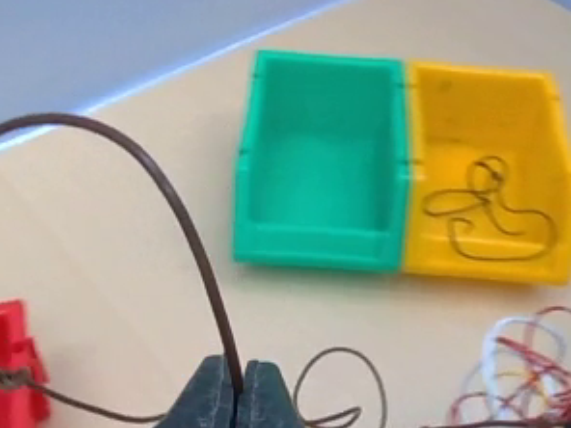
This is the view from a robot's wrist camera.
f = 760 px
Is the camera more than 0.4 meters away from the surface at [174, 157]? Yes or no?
yes
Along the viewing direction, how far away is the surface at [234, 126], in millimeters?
681 millimeters
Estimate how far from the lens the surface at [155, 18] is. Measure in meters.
0.69 meters
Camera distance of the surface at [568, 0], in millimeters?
869 millimeters
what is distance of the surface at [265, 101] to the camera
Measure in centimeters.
62 centimeters
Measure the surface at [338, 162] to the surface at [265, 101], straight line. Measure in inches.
3 inches
